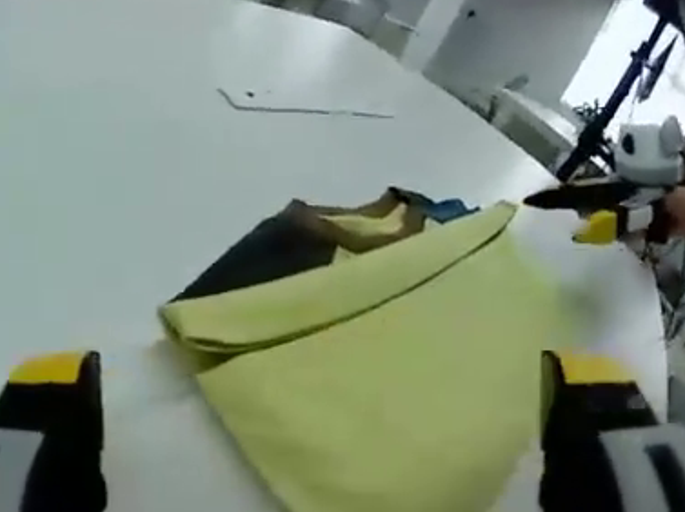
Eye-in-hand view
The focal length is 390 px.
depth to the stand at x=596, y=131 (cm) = 87.3
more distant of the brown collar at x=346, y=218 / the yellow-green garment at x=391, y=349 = brown collar
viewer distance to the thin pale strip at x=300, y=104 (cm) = 42.8
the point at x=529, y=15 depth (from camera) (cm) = 388.5
